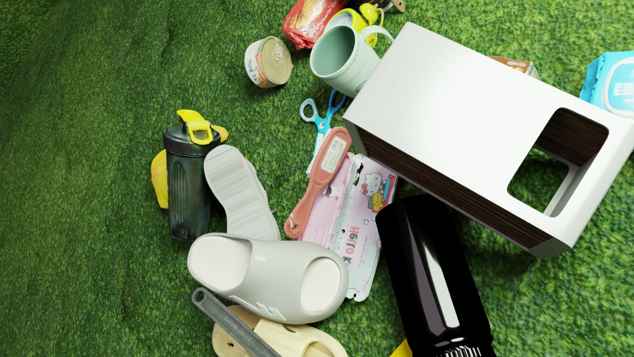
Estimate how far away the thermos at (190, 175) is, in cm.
79.2
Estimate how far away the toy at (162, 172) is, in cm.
89.3
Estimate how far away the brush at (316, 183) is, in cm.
64.7
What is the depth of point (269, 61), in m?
0.803
